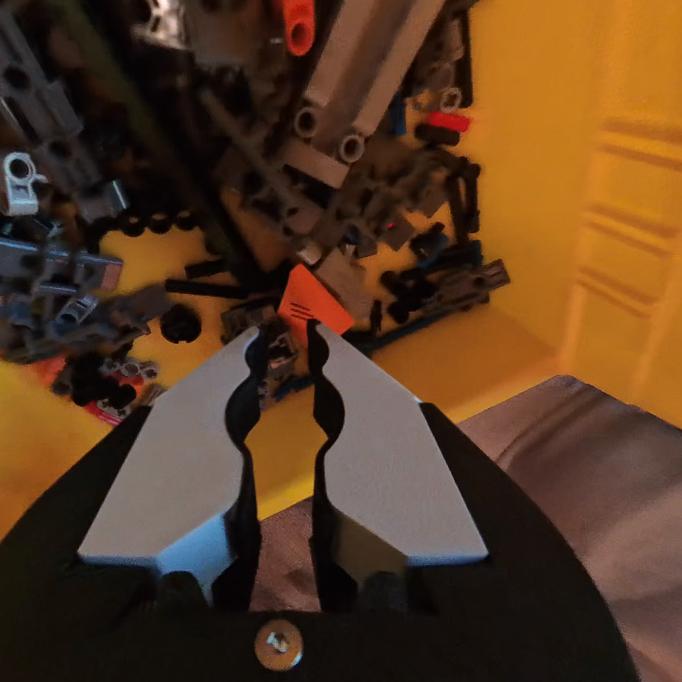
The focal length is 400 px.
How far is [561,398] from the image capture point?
33.4cm

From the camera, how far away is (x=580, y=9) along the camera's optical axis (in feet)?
0.347

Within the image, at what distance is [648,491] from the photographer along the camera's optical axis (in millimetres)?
270

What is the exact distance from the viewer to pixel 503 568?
0.064 meters

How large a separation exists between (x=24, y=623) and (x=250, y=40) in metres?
0.117

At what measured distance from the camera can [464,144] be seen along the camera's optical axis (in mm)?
159

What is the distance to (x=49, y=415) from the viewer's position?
13.6cm

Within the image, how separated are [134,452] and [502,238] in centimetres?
15.6

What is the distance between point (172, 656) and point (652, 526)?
0.307 m

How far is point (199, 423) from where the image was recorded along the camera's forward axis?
3.38 inches

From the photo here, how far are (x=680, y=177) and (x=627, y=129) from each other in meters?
0.017

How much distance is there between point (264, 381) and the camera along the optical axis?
7.30 inches

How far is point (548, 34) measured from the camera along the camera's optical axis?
115mm

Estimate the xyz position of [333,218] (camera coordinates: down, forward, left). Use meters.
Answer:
(-0.042, 0.144, 0.004)

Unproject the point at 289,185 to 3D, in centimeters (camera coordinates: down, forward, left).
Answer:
(-4.6, 12.3, 1.7)

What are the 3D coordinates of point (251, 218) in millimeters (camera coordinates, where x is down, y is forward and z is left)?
(-43, 142, 33)

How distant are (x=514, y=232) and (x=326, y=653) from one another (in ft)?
0.515
